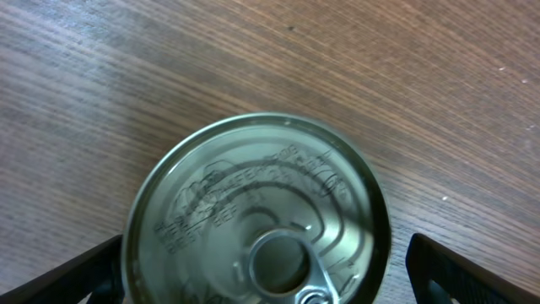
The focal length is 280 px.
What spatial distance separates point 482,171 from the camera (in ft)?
0.440

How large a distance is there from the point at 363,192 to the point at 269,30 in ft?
0.235

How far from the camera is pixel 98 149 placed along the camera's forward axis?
0.098 m

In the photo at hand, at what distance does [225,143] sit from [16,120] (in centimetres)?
7.7

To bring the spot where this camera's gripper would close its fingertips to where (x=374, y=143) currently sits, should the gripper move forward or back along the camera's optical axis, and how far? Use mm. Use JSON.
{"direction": "forward", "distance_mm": 26}

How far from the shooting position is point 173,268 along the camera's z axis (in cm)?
7.5

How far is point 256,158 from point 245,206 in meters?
0.014

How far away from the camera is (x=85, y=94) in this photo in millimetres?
96

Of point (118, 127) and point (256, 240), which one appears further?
point (118, 127)

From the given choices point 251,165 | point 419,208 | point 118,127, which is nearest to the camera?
point 251,165

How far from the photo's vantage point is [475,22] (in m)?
0.128

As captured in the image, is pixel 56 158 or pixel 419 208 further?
pixel 419 208

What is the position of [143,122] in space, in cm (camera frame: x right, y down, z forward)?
(-4.7, -1.1, 10.1)

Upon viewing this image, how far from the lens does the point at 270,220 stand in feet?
0.257

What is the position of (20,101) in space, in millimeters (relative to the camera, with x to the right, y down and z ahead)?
(-85, -17, 92)

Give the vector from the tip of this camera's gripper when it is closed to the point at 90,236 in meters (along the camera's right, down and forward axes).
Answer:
(-0.065, -0.003, 0.004)

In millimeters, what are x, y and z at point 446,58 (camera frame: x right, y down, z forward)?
(82, -44, 126)

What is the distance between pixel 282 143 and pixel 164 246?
0.043m

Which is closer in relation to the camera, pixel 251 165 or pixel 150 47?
pixel 251 165

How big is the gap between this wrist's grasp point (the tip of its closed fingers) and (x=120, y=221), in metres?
0.056

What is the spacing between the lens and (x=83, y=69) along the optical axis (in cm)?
9.6

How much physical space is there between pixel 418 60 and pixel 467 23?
0.032 m

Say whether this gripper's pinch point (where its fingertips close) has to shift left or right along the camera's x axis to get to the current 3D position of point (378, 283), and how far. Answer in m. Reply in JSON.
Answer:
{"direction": "right", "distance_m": 0.035}

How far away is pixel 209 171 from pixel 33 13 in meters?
0.084

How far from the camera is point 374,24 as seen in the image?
0.386 ft

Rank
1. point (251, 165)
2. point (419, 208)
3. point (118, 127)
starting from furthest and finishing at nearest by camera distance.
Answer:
point (419, 208) → point (118, 127) → point (251, 165)

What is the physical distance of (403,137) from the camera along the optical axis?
0.124 meters
